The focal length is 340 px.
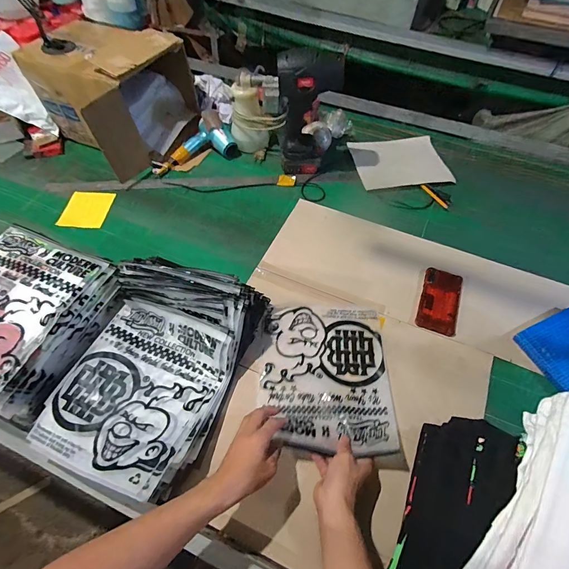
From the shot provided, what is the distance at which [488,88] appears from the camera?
5.043ft

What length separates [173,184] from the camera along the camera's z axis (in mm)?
989

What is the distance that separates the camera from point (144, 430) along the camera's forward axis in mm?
538

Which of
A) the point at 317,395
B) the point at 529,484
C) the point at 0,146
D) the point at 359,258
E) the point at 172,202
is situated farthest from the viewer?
the point at 0,146

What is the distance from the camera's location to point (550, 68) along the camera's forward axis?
138.4 centimetres

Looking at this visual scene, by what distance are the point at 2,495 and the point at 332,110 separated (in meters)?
1.834

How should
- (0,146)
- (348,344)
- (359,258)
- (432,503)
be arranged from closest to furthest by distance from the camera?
(432,503) → (348,344) → (359,258) → (0,146)

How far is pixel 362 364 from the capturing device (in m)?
0.658

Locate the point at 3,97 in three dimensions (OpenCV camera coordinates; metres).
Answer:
(-0.789, -0.518, 0.985)

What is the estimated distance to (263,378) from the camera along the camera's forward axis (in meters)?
0.643

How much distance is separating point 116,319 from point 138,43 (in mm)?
750

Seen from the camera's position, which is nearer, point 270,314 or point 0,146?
point 270,314

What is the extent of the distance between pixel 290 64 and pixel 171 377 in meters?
0.714

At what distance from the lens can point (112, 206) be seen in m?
0.932

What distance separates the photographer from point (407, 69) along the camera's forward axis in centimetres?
170.7

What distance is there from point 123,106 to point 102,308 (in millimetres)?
536

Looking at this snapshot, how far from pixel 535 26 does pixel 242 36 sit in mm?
1363

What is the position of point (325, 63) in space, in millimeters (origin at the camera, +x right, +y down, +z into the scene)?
(92, -495, 798)

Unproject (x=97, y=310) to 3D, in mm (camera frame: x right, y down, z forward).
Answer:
(-373, 54, 671)

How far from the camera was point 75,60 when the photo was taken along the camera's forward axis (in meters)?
0.947

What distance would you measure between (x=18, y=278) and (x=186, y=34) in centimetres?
232.4

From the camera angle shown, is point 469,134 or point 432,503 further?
point 469,134

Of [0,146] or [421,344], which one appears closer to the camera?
[421,344]
